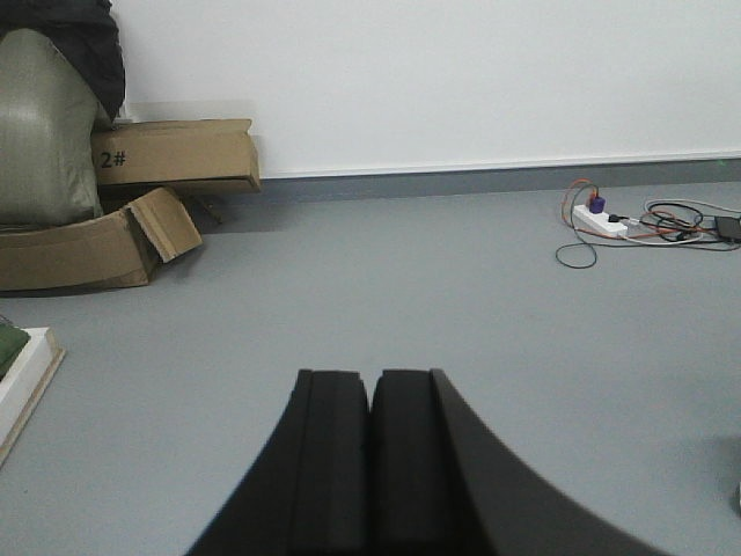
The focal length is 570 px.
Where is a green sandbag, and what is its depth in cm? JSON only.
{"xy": [50, 109], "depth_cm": 164.2}
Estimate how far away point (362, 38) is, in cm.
198.7
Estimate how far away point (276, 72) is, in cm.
203.4
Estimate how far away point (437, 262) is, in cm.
190.1
